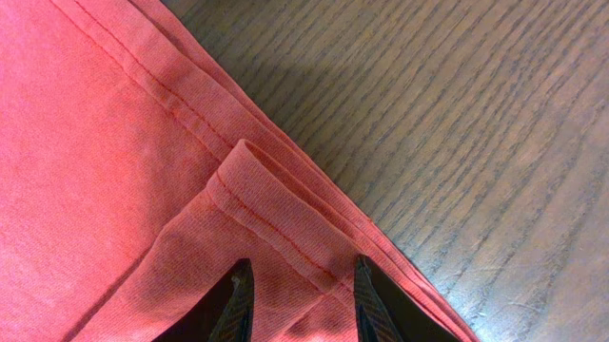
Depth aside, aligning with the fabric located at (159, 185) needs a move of 5.0 centimetres to the left and 2.1 centimetres up.
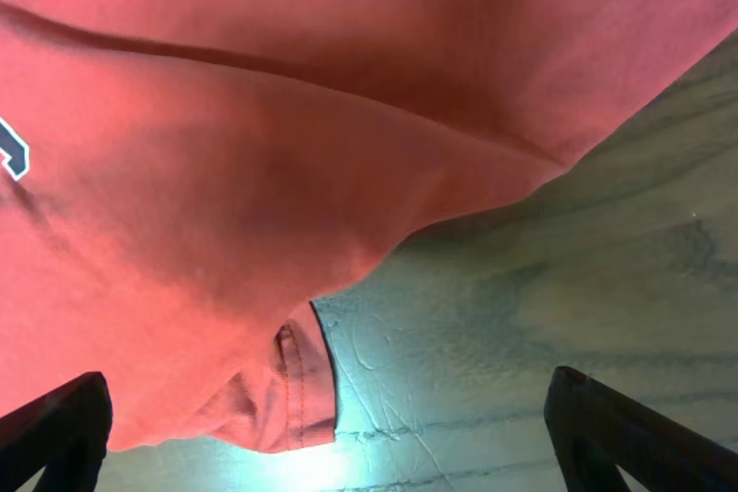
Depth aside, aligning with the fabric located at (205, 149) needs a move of 4.5 centimetres to the left and 3.4 centimetres up.
